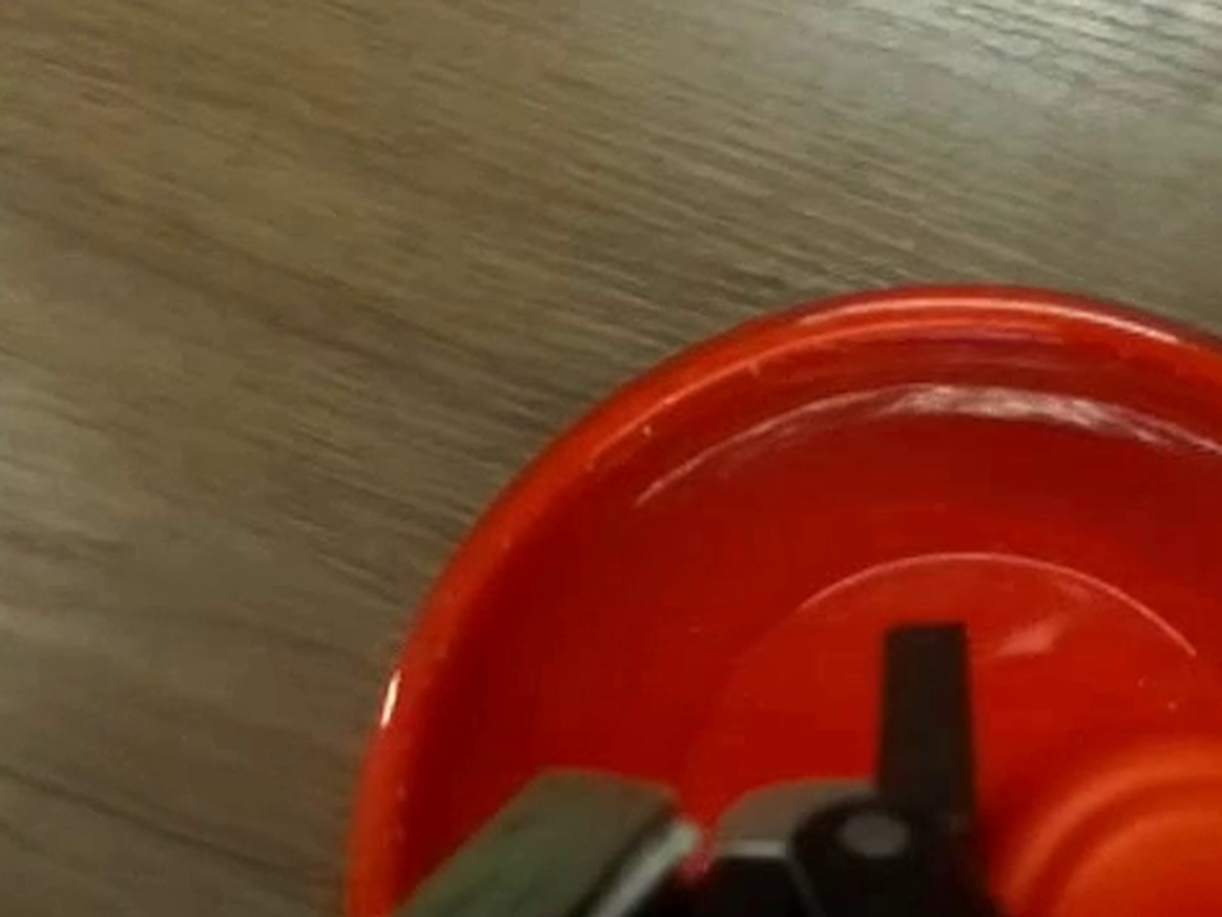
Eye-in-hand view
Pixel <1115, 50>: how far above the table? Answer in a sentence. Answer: It's 0.0 cm up.
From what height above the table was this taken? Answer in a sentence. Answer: The camera is at 29.1 cm.
